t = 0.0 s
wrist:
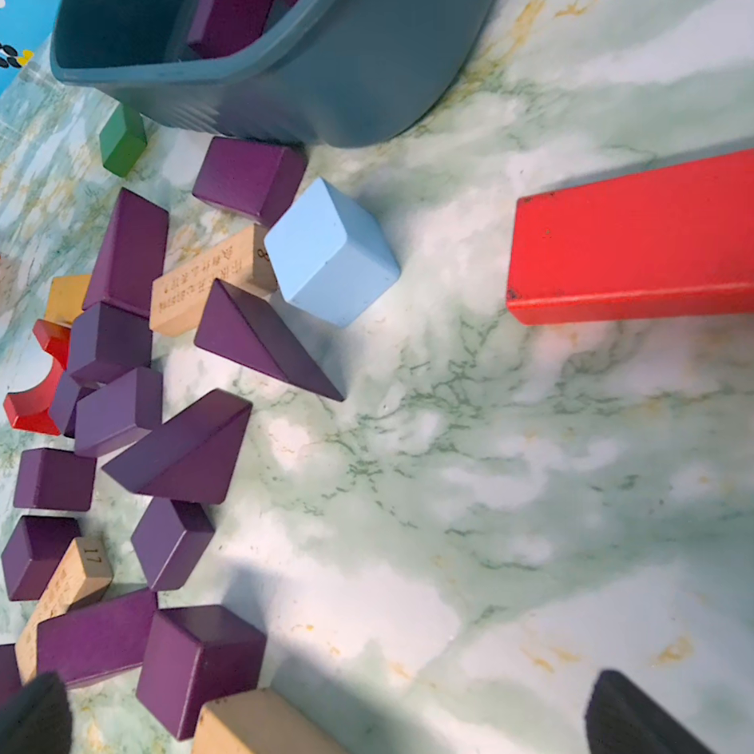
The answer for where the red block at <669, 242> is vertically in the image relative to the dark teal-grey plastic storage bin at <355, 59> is down.
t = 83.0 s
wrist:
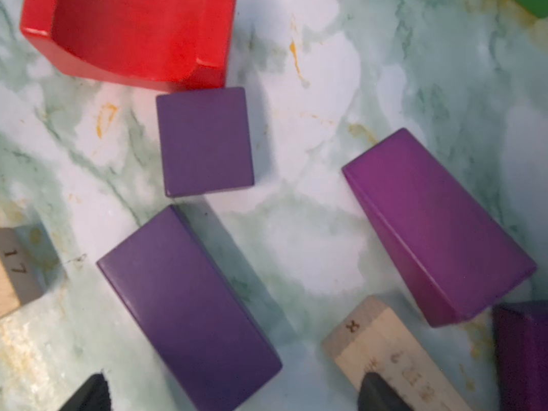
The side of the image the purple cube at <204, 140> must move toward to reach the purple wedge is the right.
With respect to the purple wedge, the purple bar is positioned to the left in the frame.
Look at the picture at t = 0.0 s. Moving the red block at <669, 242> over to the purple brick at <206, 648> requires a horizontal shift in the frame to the left.
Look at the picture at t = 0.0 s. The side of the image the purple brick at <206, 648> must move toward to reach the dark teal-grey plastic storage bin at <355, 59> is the right.
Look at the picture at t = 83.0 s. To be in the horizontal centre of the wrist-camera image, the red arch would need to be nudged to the right.
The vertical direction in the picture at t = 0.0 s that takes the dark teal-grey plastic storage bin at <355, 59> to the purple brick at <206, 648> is down.
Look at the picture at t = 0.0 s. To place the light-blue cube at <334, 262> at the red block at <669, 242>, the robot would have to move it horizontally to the right in the image.
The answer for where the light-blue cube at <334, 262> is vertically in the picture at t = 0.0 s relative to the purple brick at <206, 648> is up.
